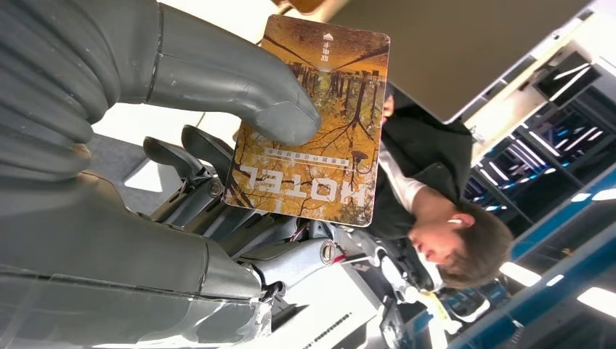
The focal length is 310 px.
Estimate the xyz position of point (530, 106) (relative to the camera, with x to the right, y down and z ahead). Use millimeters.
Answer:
(1728, -554, 2394)

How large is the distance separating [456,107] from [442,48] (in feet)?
0.250

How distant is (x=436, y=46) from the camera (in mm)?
332

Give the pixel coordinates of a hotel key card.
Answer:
(335, 131)

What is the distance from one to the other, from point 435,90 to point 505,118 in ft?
8.691

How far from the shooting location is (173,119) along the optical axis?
0.394 m

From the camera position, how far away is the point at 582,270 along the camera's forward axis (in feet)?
9.527

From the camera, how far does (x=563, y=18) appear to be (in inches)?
10.76

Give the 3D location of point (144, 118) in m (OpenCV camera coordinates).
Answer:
(-0.190, -0.070, 0.365)

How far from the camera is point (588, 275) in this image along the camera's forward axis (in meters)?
2.858

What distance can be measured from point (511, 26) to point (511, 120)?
2617mm

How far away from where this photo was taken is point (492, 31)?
30.4cm

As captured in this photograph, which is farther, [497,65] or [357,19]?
[357,19]

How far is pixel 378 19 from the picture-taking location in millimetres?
385

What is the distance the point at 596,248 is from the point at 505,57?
3713mm

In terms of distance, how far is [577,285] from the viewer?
2.844 metres
